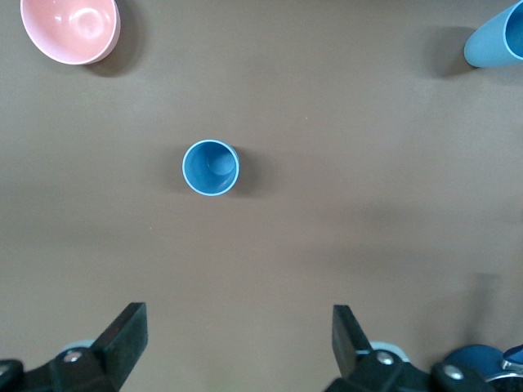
> how far r the fingers from the cup at (211, 162)
The fingertips are 40.4 cm from the cup at (211, 162).
